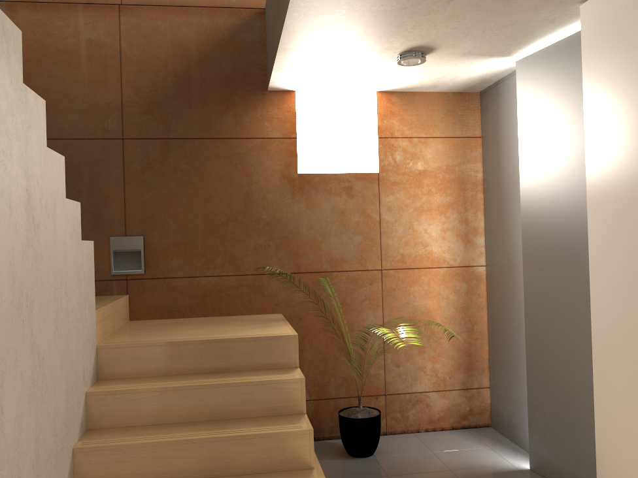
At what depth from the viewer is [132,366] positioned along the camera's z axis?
9.88 feet

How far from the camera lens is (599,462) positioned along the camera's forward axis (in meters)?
2.73

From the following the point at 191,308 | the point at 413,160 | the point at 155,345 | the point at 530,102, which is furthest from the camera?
the point at 413,160

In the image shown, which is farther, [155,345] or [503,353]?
[503,353]

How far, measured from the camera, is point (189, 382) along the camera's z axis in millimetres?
2874

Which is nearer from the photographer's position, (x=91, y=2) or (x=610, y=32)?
(x=610, y=32)

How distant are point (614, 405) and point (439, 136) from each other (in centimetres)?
233

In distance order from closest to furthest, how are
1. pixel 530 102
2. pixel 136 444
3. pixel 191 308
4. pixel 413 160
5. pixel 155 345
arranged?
1. pixel 136 444
2. pixel 155 345
3. pixel 530 102
4. pixel 191 308
5. pixel 413 160

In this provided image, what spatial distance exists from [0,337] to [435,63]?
291 cm

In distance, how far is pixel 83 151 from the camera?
3.94 meters

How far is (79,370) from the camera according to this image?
8.65 feet

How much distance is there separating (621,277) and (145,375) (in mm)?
2344

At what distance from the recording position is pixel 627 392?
252 centimetres

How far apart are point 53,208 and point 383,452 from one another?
8.77 ft

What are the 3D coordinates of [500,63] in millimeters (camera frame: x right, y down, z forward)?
(1153, -1116, 3698)

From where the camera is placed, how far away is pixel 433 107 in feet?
14.2

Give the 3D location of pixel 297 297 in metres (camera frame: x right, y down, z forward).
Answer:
(-0.15, 0.42, 4.16)

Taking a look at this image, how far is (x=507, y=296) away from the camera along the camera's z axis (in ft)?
13.3

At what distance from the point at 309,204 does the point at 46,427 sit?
2.44 meters

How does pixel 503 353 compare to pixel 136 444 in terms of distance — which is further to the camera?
pixel 503 353

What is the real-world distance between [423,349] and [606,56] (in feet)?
7.92

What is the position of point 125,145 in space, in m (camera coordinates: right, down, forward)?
(-1.34, -0.64, 3.99)

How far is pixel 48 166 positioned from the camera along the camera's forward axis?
89.4 inches
